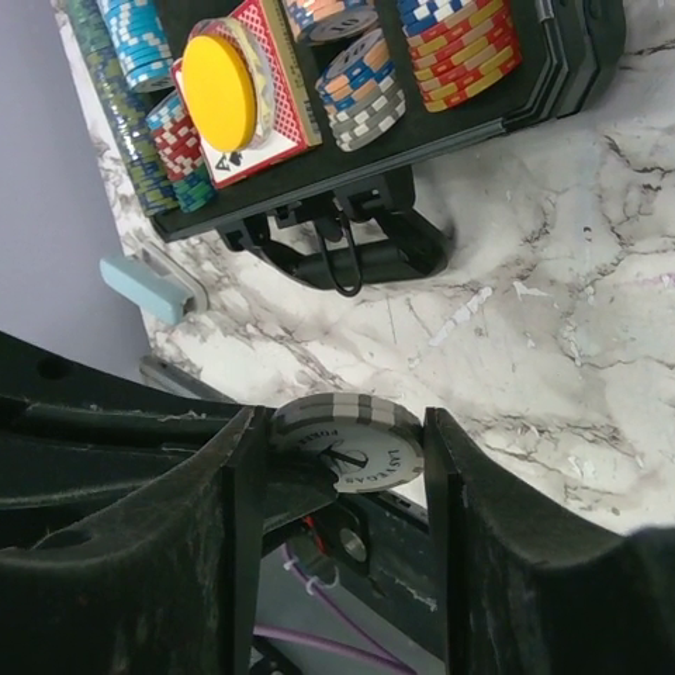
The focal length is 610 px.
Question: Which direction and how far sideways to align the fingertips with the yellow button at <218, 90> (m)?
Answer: Around 0.062 m left.

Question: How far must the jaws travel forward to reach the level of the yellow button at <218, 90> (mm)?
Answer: 175 mm more.

